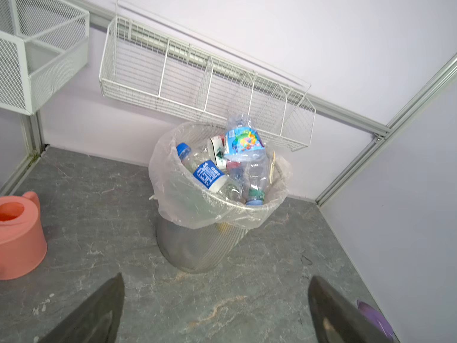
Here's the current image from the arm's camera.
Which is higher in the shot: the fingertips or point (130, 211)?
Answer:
In the shot, point (130, 211) appears higher than the fingertips.
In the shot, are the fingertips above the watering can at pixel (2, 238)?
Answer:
No.
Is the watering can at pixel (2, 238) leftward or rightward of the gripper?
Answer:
Looks like left.
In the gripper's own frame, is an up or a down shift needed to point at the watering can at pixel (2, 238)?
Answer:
Shift down.
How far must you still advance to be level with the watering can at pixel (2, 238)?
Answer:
About 18.2 cm.
